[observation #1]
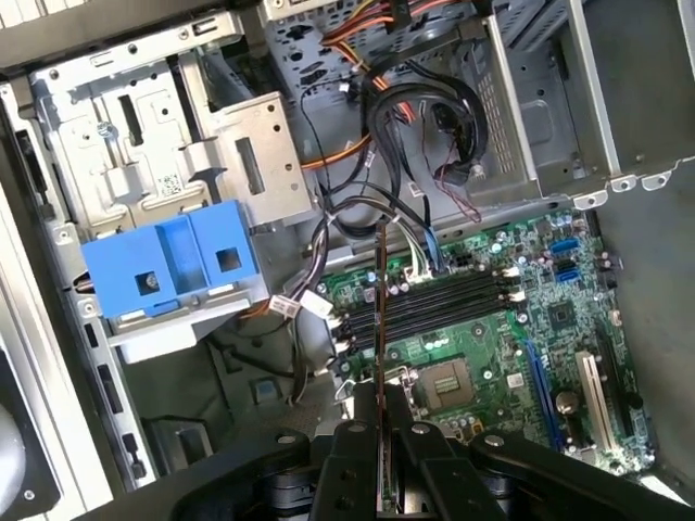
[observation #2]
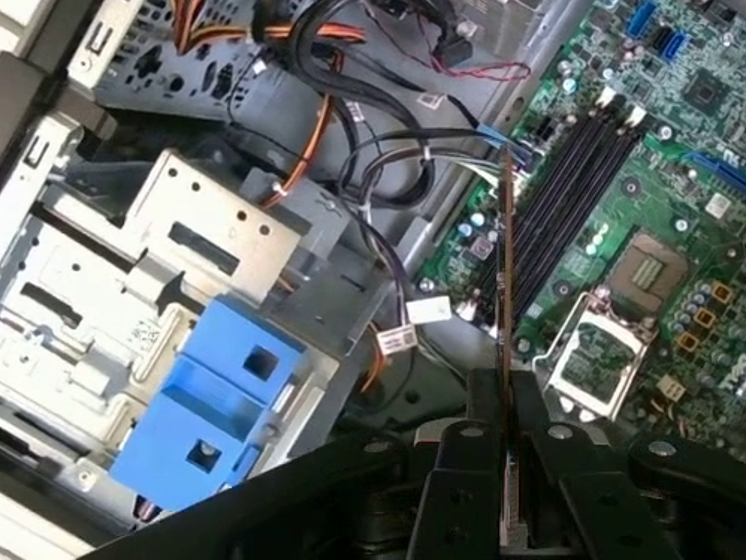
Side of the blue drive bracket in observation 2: left.
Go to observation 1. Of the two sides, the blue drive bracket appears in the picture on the left.
